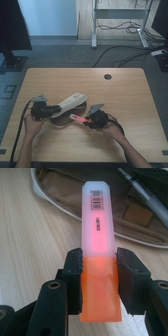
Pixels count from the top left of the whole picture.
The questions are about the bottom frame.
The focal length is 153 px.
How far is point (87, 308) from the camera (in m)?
0.07
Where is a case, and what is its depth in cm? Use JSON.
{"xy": [60, 189], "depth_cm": 19.6}
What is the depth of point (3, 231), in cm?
17.4
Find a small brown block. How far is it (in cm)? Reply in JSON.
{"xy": [136, 213], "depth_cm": 16.8}
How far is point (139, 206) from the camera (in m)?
0.18
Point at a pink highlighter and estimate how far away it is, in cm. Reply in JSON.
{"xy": [96, 220], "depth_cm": 10.5}
